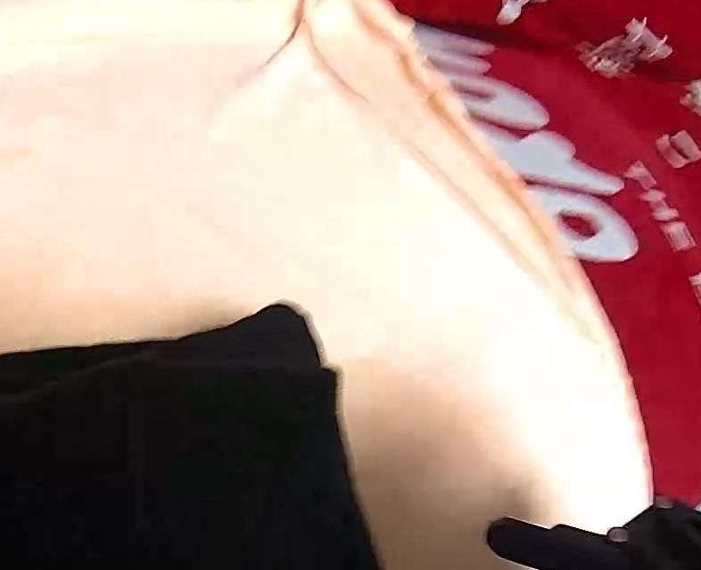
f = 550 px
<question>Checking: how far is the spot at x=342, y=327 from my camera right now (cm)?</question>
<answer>24.0</answer>
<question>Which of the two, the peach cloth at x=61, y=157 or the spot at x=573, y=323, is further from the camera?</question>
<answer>spot at x=573, y=323</answer>
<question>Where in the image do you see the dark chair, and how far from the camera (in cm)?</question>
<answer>Not in frame.</answer>
